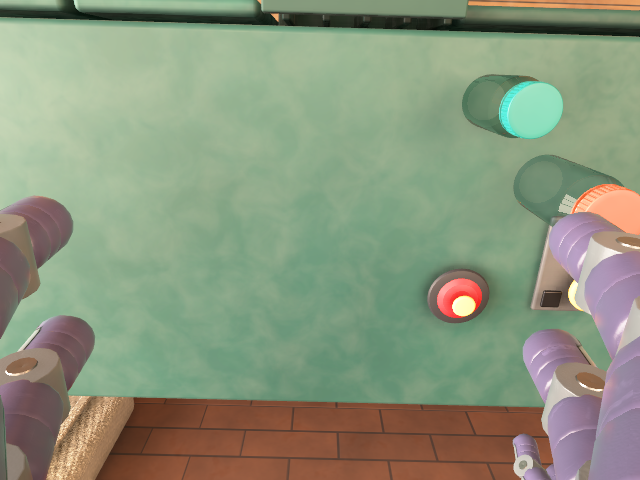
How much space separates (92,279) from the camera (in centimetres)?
57.2

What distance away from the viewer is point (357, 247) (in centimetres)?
55.4

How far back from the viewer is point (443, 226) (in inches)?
21.41

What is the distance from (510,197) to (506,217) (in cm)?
2.5

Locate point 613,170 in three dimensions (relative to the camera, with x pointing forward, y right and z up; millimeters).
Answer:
(518, 345, 82)

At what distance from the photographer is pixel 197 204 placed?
535 millimetres

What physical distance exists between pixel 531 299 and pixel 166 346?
497 mm

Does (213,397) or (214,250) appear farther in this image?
(213,397)

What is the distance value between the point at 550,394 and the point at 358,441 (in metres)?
1.295

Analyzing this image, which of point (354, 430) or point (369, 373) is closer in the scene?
point (369, 373)

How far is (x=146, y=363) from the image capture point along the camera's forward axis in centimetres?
62.0

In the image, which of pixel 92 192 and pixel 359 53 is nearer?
pixel 359 53

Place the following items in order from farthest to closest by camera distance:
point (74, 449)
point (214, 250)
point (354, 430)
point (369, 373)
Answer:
point (354, 430) > point (74, 449) > point (369, 373) > point (214, 250)

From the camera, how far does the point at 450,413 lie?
1.424 metres

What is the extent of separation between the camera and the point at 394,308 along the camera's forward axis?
586 mm

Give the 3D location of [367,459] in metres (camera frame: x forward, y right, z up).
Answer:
(1.247, 0.135, -0.622)

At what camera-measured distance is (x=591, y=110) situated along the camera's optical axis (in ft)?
1.617

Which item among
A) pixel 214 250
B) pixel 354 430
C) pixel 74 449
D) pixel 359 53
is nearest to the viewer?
pixel 359 53

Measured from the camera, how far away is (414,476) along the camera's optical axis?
3.935ft

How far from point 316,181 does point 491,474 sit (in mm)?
1101

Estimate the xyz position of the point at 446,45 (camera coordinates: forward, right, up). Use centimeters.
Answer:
(46.9, 13.5, 20.7)

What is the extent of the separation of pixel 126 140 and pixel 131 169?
3.4cm

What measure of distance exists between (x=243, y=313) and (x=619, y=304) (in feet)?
1.742
